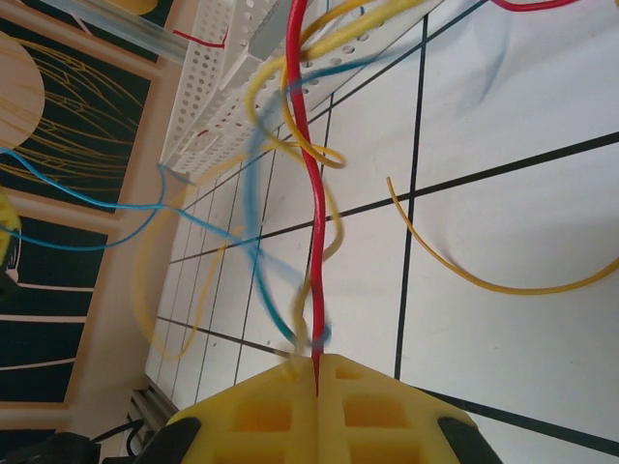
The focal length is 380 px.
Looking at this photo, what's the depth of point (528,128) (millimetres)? around 160 mm
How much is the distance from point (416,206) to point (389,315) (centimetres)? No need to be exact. around 6 cm
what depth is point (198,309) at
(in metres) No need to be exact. around 0.49 m
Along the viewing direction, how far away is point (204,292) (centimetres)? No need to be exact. around 49 cm
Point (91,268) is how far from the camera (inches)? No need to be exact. around 28 in
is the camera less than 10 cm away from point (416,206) no
